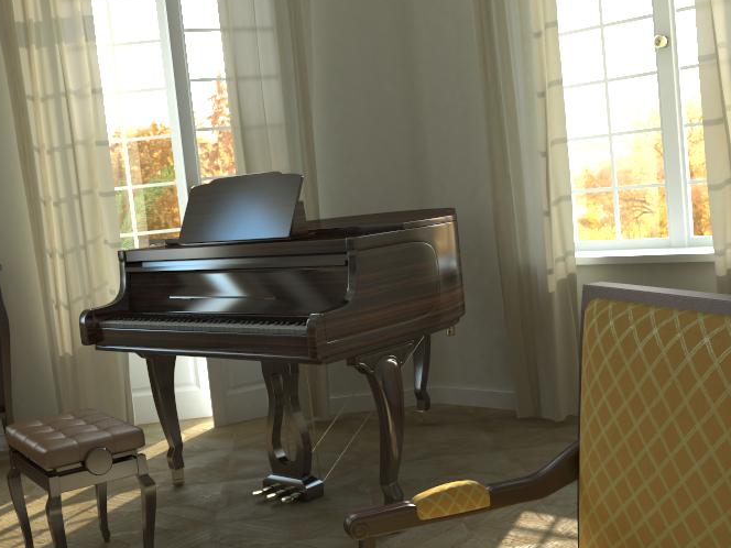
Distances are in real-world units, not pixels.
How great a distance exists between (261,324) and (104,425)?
2.28ft

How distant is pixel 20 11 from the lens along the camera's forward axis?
5.39 m

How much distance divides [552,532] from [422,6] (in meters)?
3.21

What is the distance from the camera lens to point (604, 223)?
5.39 meters

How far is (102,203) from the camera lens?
552 cm

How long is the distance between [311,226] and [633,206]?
1879 mm

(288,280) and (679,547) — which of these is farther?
(288,280)

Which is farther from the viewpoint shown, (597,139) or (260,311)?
(597,139)

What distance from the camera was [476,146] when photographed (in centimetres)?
549

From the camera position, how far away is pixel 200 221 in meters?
4.27

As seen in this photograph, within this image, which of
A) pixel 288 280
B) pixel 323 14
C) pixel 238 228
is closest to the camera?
pixel 288 280

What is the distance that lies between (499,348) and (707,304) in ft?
12.9

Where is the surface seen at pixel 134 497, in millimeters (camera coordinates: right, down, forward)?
(-1080, 1049, 4546)

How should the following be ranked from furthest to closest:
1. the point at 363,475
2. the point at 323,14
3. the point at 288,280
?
the point at 323,14 → the point at 363,475 → the point at 288,280

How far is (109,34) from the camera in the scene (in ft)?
19.4

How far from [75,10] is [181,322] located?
2343 mm

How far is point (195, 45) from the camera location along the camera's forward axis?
5.72m

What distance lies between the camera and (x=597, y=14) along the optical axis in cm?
525

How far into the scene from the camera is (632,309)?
6.03ft

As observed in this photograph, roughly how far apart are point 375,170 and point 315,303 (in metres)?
2.19

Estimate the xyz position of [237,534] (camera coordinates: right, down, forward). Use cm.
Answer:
(-52, 105, 392)

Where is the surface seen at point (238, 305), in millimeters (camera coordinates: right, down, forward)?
(-524, 129, 4011)

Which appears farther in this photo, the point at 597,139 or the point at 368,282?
the point at 597,139
